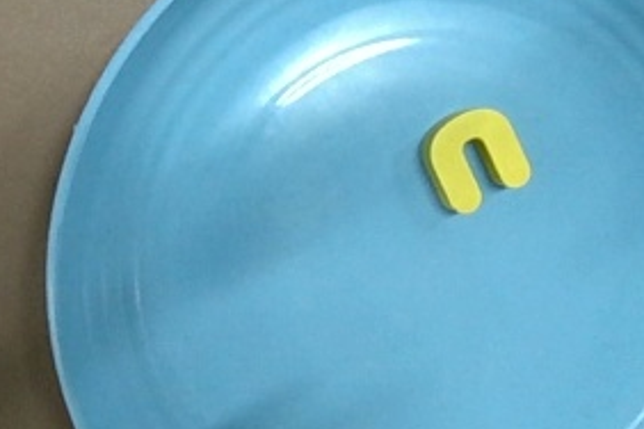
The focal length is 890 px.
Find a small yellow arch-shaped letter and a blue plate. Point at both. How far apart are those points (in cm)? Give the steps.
Small yellow arch-shaped letter: pixel (485, 128), depth ≈ 22.2 cm
Blue plate: pixel (286, 334), depth ≈ 23.0 cm
Gap across the image ≈ 7.3 cm
Depth gap = 23.0 - 22.2 = 0.8 cm
Total distance = √(gap across the image² + depth gap²) = √(7.3² + 0.8²) = 7.3 cm
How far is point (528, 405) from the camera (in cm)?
23.7
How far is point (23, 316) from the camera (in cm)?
22.9
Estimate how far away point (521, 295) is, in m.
0.235
